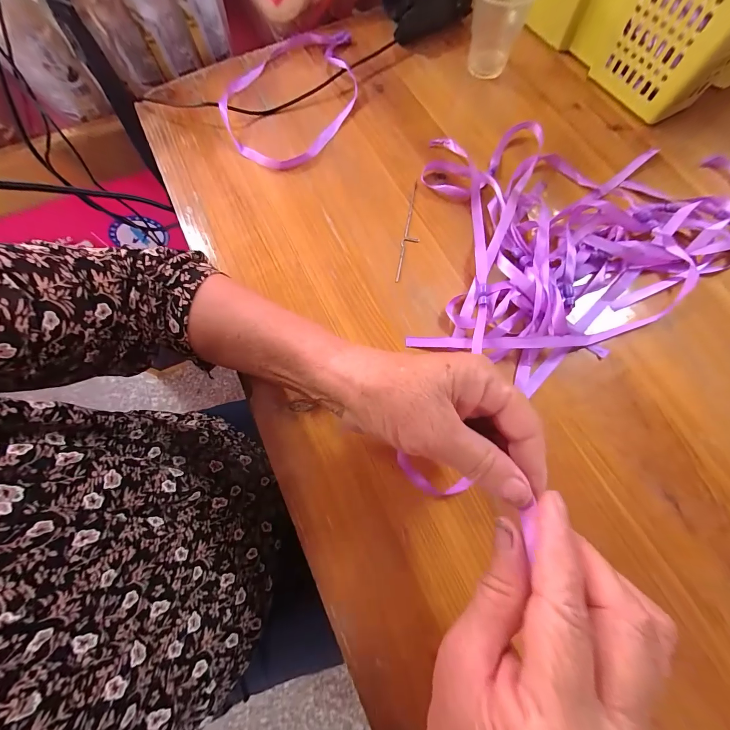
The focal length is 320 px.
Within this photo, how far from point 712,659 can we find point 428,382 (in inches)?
11.03

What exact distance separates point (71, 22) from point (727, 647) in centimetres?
80.8

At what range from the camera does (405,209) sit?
1.059 feet

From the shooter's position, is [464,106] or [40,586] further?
[464,106]

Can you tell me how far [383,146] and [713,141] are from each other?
1.207 feet

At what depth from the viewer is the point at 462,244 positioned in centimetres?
31.0

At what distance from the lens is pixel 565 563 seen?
12.7cm

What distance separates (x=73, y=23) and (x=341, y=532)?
0.594m

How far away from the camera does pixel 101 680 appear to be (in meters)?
0.185

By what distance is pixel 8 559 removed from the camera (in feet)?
0.540

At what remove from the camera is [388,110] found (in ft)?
1.240

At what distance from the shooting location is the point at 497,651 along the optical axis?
132 mm

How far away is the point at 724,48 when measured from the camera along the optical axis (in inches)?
11.04

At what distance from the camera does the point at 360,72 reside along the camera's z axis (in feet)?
1.265

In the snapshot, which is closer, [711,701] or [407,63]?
[711,701]

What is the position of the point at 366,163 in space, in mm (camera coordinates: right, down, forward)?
(2, -221, 344)

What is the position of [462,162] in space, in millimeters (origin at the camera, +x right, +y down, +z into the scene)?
(101, -210, 325)

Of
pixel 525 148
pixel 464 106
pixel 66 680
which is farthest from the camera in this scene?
pixel 464 106

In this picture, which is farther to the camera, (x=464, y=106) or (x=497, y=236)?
(x=464, y=106)

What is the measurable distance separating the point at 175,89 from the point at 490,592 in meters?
0.595

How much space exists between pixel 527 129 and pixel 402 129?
13.5 centimetres

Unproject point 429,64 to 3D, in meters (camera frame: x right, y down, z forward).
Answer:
(0.084, -0.385, 0.401)

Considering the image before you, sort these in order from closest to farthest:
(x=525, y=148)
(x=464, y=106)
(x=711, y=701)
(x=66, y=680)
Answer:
(x=66, y=680)
(x=711, y=701)
(x=525, y=148)
(x=464, y=106)
